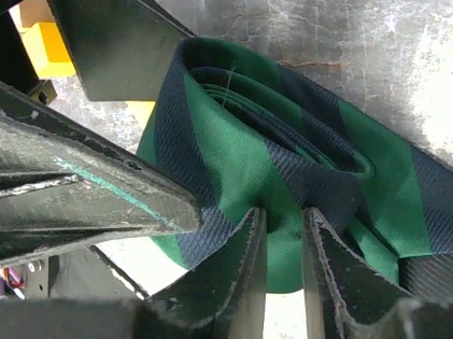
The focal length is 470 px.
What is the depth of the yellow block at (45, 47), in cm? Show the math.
Physical size ≈ 3.2 cm
Edge pixels: (35, 23), (57, 77)
Size in the image = √((57 − 35)² + (77 − 23)²) = 58 px
Depth = focal length × physical size / size in the image = 470 × 3.2 / 58 = 25.9 cm
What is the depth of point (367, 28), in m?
0.165
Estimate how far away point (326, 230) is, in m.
0.120
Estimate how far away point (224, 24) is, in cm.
20.8
